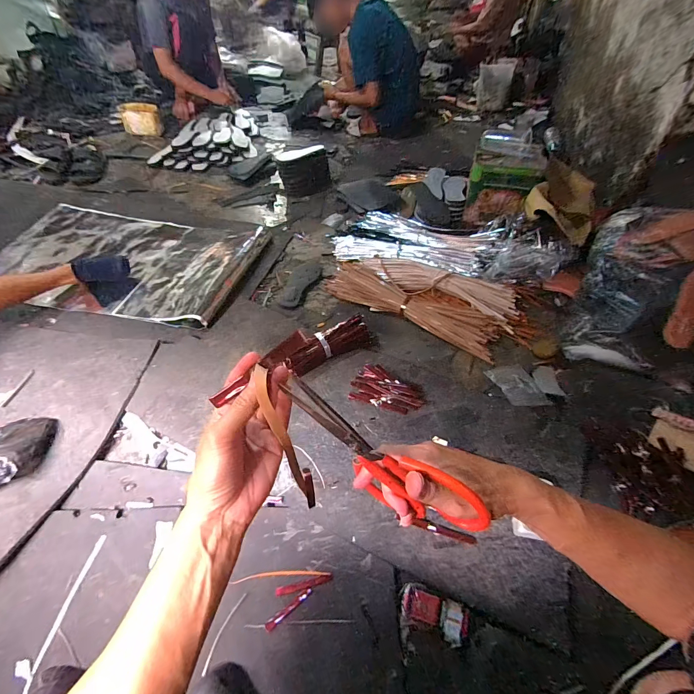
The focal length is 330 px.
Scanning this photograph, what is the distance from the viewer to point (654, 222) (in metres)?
0.86

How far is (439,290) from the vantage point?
102.0 cm

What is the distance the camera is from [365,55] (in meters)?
1.57

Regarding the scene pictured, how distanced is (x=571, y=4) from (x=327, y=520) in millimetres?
2444

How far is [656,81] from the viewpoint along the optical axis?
93.6 cm

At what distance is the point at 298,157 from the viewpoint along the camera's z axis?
1.45 meters

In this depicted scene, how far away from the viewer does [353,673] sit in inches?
21.43

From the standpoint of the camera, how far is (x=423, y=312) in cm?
100.1

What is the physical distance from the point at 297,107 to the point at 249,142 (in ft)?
1.54

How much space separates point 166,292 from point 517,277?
3.705 ft

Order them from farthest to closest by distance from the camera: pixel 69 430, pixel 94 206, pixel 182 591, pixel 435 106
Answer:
pixel 435 106, pixel 94 206, pixel 69 430, pixel 182 591

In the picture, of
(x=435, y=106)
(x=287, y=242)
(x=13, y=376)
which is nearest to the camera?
(x=13, y=376)

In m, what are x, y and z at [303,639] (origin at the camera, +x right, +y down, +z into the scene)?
(-0.073, 0.497, 0.566)

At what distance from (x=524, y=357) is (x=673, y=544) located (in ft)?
2.14

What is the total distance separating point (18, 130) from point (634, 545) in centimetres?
282.3

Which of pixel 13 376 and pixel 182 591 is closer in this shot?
pixel 182 591

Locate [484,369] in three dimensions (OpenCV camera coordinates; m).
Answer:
(0.366, 0.059, 0.889)

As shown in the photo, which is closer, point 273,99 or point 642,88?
point 642,88

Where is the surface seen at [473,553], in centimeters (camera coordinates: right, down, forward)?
(23.2, 38.0, 61.4)

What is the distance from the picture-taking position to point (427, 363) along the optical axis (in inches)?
34.82

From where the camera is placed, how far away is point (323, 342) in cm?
87.8

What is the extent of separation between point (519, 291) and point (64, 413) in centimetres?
132.6

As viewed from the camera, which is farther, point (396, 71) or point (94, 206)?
point (396, 71)
